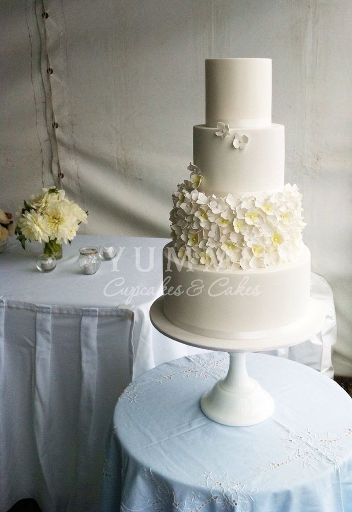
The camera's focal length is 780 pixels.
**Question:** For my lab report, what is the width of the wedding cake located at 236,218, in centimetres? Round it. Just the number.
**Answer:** 22

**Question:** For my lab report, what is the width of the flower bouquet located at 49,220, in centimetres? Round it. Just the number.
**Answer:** 18

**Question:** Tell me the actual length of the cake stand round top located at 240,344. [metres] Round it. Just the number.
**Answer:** 0.28

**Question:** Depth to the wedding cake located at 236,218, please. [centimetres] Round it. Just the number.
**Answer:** 128

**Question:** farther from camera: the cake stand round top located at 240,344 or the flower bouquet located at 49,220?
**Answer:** flower bouquet

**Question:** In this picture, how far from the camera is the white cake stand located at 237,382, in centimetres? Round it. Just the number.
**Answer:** 147

